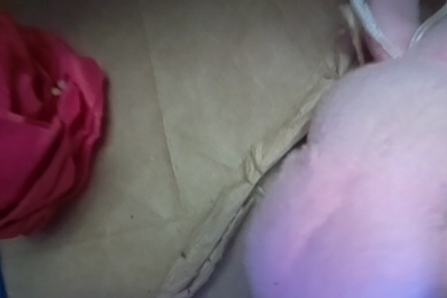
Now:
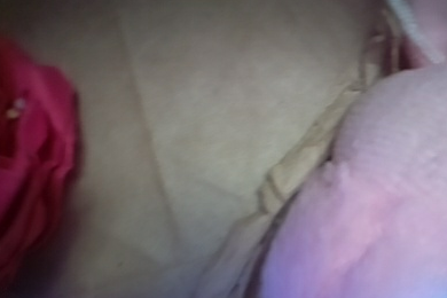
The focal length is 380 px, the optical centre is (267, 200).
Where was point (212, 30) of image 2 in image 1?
[215, 28]
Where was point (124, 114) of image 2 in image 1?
[142, 96]
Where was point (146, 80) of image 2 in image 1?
[160, 69]
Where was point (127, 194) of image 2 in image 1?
[142, 160]
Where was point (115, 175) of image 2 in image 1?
[133, 145]
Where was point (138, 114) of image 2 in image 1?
[153, 96]
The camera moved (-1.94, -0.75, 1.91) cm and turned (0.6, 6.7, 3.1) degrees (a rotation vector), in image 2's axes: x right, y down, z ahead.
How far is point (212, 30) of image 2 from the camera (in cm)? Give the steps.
In image 1: (215, 28)
Lens distortion: small
Without the rotation = (215, 28) rotated by (-0.6, -6.7, -3.1) degrees = (160, 33)
Parallax in x = 160 - 212 = -52 px
Pixels from centre = 160 - 267 = -107 px
Depth = (focal length · move right - pixels from centre · move ahead) / parallax = (380 · (-1.94) - (-107) · 1.91) / (-52) = (-737.2 - (-204.37)) / (-52) = -532.83 / (-52) = 10.2 cm
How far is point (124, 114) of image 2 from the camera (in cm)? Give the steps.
In image 1: (142, 96)
Lens distortion: small
Without the rotation = (142, 96) rotated by (-0.6, -6.7, -3.1) degrees = (85, 104)
Parallax in x = 85 - 124 = -39 px
Pixels from centre = 85 - 267 = -182 px
Depth = (focal length · move right - pixels from centre · move ahead) / parallax = (380 · (-1.94) - (-182) · 1.91) / (-39) = (-737.2 - (-347.62)) / (-39) = -389.58 / (-39) = 10.0 cm
